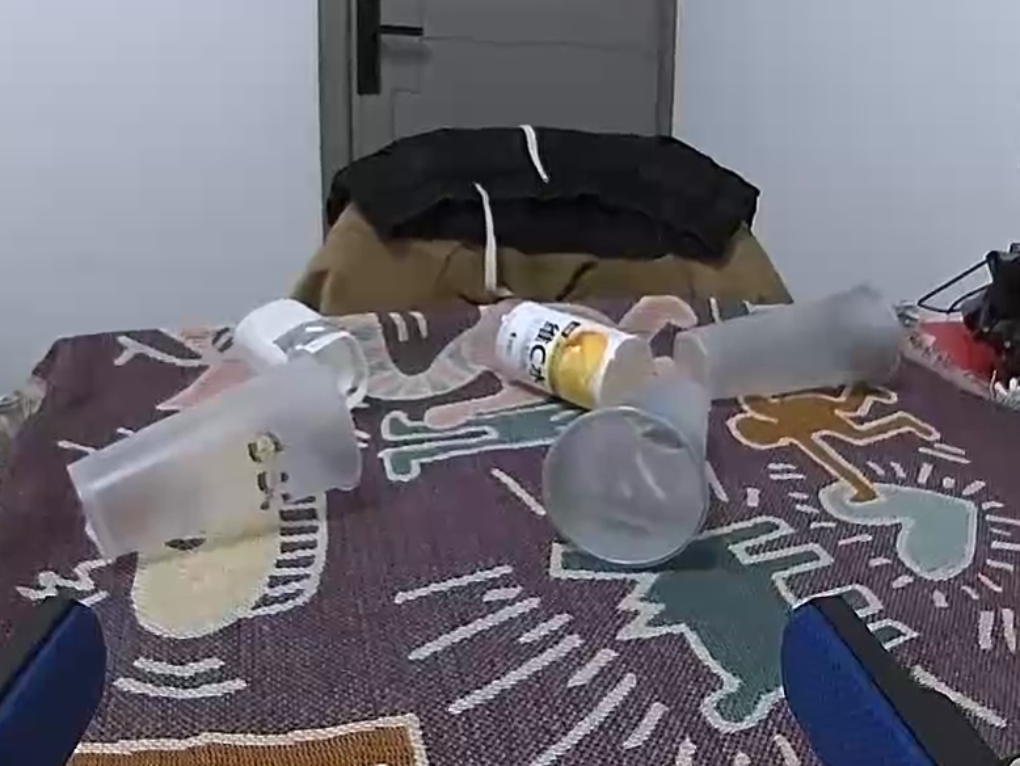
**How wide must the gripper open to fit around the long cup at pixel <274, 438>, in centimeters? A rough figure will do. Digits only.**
7

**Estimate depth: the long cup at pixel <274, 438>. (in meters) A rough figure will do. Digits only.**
0.42

